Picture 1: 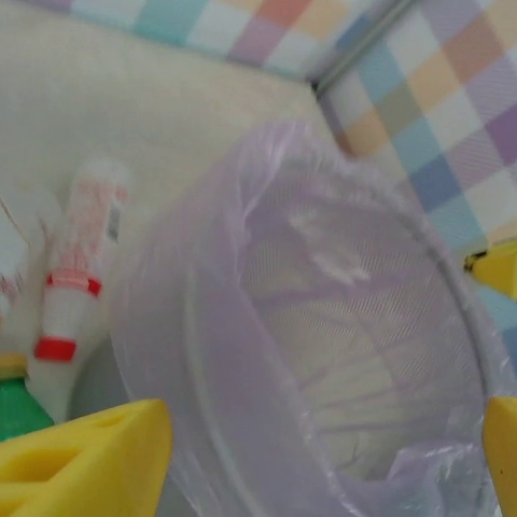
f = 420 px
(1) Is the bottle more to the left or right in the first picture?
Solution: Left.
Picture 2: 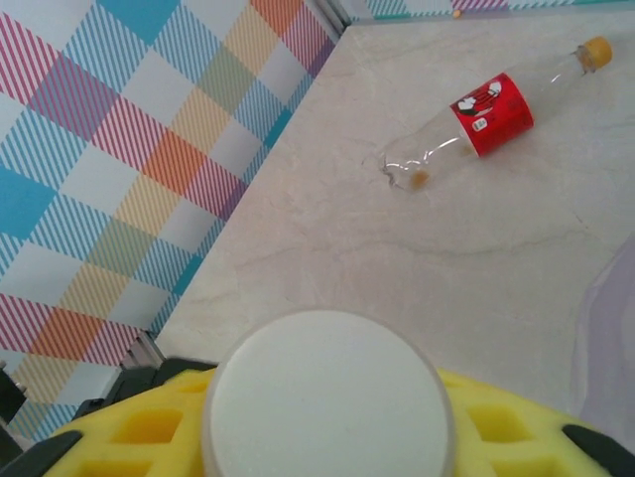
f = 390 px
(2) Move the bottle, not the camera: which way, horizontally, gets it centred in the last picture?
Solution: Left.
